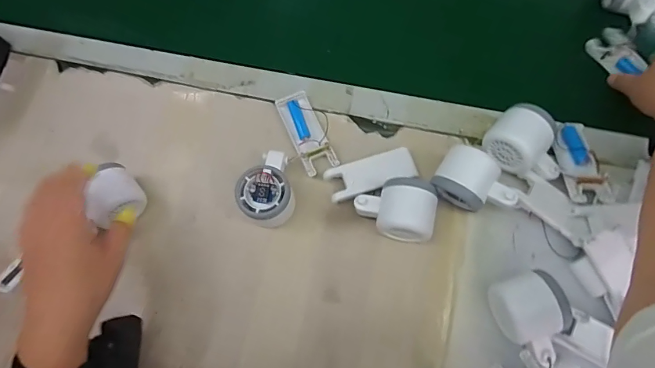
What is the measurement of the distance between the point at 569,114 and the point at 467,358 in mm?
344

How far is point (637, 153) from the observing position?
0.443 metres

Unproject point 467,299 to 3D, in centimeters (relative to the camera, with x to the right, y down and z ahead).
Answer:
(14.6, 12.0, 42.7)

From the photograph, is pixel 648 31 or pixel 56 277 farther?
pixel 648 31

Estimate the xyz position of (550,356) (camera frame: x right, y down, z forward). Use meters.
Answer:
(0.207, 0.160, 0.381)

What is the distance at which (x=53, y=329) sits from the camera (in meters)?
0.323

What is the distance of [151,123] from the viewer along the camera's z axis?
513mm

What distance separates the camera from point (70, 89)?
0.532m

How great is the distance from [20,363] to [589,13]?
2.330ft

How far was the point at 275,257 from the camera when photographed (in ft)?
1.499

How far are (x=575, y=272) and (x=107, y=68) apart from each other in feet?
1.983

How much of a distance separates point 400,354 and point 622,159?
12.69 inches

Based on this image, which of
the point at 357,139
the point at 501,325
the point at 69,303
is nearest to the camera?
the point at 69,303

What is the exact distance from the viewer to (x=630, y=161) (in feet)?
1.470

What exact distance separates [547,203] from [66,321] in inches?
18.15

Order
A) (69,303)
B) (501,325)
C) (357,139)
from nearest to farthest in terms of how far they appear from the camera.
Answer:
(69,303) → (501,325) → (357,139)

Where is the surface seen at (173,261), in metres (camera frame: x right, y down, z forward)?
(-0.174, 0.088, 0.464)

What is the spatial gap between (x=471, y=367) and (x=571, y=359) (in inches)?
3.72

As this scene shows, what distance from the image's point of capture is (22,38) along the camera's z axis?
55.8 cm

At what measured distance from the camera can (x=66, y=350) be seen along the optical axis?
0.322m

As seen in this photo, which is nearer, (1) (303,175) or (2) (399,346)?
(2) (399,346)

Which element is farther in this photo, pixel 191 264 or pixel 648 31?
pixel 648 31

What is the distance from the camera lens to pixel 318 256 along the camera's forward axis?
45.1 cm
